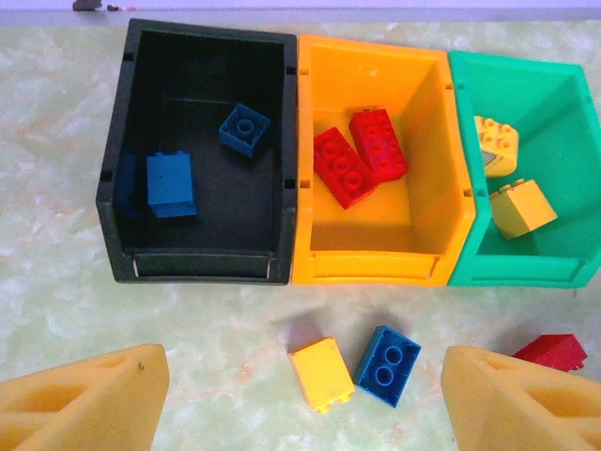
**Question:** Going by the image alone, is the green bin at (563,104) on the right or the left of the yellow lego at (321,373)?
**Answer:** right

**Question:** The direction from the green bin at (563,104) to the blue lego at (387,365) in the image: down or up?
**Answer:** down

**Question:** Tell me which is farther from the gripper's fingertips, the black bin at (123,141) or the orange bin at (434,169).
**Answer:** the orange bin

**Question:** Which direction, right or left, would a robot push the green bin at (563,104) to get it to the blue lego at (387,365)?
**Answer:** left

**Question:** For the yellow lego at (321,373) to reach the black bin at (123,141), which vertical direction in the image does it need to move?
**Answer:** up

